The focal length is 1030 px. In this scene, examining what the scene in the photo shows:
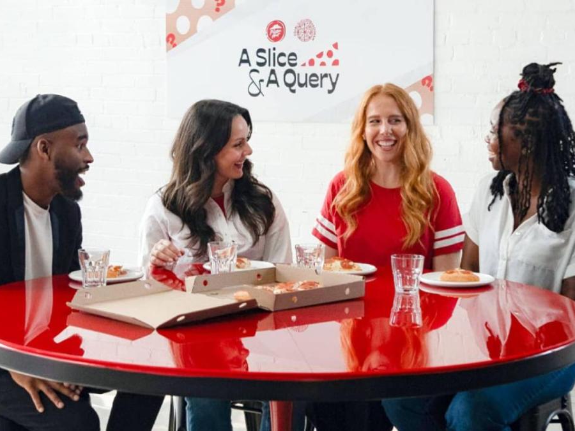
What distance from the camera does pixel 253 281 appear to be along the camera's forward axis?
2.65m

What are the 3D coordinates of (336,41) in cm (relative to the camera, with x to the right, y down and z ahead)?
(24, -84, 499)

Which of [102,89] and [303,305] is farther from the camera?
[102,89]

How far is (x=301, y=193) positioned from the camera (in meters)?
5.17

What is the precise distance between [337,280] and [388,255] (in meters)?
0.89

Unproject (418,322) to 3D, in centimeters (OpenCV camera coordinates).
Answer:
(28, 23, 223)

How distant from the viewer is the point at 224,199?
3.46 metres

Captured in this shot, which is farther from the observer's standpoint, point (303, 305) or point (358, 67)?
point (358, 67)

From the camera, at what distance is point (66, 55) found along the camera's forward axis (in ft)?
19.0

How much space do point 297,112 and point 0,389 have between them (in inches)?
114

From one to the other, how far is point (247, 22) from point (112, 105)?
957 millimetres

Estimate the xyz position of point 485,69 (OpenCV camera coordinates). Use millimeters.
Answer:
(889, -656, 4657)

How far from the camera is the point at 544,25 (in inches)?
177

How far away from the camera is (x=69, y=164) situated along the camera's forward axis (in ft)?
9.47

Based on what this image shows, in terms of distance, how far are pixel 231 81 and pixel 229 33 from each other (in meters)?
0.25

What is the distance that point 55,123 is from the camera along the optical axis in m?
2.87

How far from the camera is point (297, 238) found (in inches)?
205

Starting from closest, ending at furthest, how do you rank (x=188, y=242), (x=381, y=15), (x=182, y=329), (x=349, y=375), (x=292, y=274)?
1. (x=349, y=375)
2. (x=182, y=329)
3. (x=292, y=274)
4. (x=188, y=242)
5. (x=381, y=15)

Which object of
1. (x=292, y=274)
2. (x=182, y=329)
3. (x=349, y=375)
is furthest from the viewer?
(x=292, y=274)

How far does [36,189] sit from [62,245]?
184 mm

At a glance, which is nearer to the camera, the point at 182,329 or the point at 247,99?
the point at 182,329

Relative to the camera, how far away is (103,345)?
6.54 ft

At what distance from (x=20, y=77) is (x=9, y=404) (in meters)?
3.76
